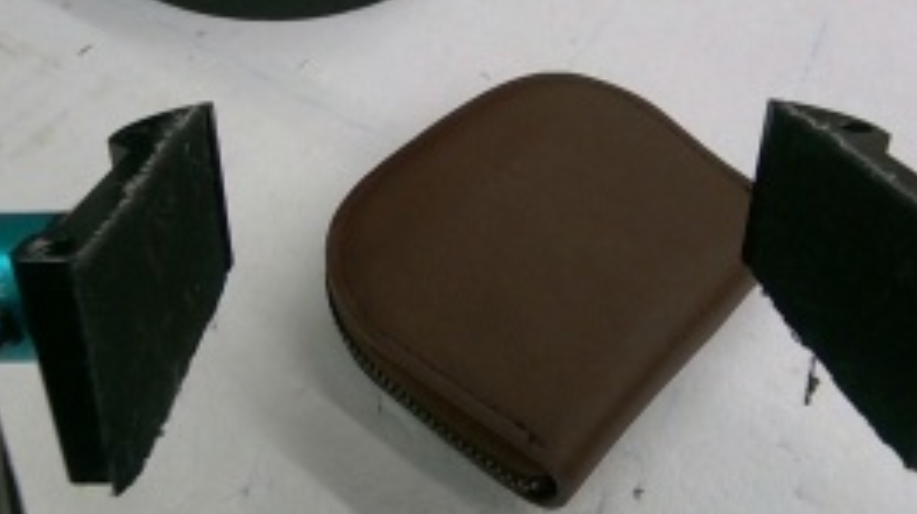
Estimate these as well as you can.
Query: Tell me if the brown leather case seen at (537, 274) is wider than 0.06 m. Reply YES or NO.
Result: YES
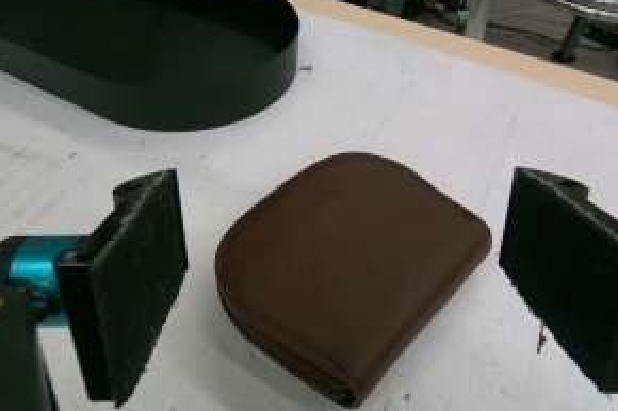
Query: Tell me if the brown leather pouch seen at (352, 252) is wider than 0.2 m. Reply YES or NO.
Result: NO
